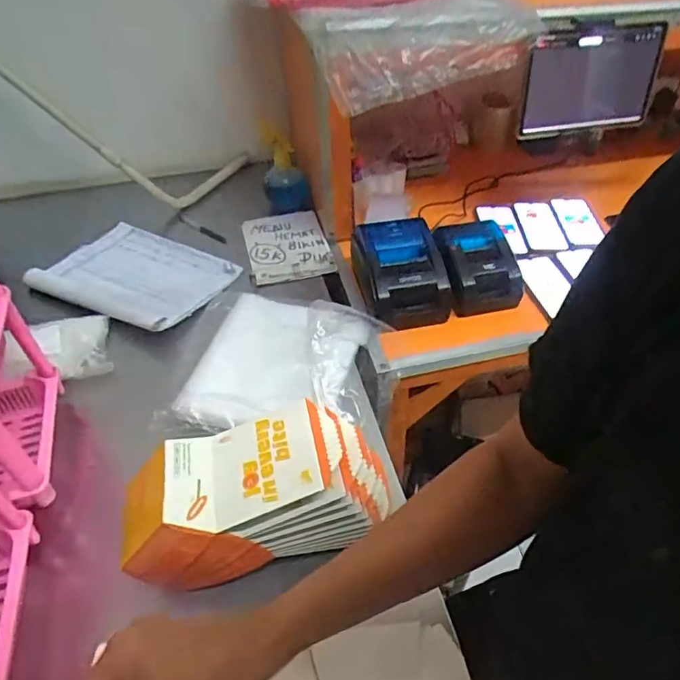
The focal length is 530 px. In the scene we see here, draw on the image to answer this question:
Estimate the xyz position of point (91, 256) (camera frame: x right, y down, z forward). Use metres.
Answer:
(-0.435, -0.146, 0.957)

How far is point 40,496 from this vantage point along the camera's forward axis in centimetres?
60.7

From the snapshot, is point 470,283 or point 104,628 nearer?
point 104,628

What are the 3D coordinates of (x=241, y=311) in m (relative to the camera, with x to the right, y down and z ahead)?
(-0.150, -0.044, 0.820)

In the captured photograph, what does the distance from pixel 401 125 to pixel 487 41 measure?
0.37 m

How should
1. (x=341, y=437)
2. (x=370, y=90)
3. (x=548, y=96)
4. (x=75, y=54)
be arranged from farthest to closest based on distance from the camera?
(x=548, y=96)
(x=370, y=90)
(x=75, y=54)
(x=341, y=437)

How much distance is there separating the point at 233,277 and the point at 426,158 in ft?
1.65

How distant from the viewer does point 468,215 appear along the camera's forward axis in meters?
1.07

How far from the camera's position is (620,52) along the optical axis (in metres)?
0.83

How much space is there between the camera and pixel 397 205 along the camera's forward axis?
1140mm

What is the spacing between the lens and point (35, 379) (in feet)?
2.30

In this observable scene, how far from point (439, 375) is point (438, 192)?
58.7 centimetres

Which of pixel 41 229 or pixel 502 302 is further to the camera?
pixel 41 229

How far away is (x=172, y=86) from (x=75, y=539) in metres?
0.58

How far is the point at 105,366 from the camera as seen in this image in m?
0.76

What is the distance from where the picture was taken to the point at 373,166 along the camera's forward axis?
1048mm

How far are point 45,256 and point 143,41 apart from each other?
893mm

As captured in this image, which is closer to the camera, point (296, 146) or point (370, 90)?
point (370, 90)

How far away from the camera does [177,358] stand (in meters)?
0.80

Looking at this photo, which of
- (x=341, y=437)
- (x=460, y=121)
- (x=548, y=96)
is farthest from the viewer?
(x=460, y=121)

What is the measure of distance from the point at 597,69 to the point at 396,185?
42.2 centimetres

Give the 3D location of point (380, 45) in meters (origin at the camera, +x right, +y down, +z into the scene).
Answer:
(0.058, -0.415, 0.743)

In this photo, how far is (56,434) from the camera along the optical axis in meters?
0.69
